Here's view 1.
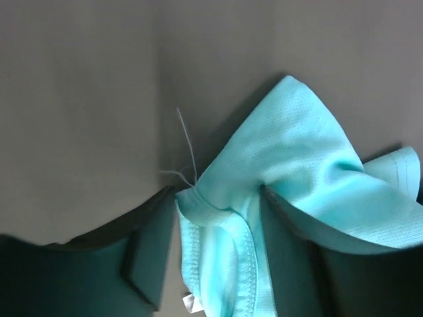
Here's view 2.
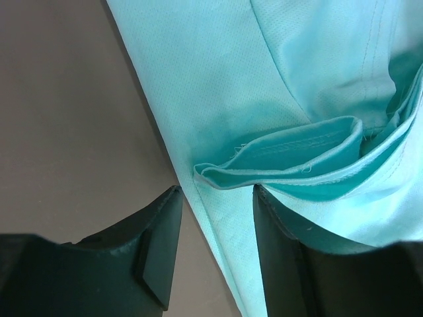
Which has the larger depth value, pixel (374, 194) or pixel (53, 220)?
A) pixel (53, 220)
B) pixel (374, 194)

B

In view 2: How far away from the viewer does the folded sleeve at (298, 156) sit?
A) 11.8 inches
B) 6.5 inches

B

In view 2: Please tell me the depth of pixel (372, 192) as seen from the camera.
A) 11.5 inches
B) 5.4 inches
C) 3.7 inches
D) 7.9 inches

D

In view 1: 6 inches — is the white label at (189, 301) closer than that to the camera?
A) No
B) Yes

A

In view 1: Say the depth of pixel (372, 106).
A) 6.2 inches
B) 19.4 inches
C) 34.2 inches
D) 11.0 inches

A

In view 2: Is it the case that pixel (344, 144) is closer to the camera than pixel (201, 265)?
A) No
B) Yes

B

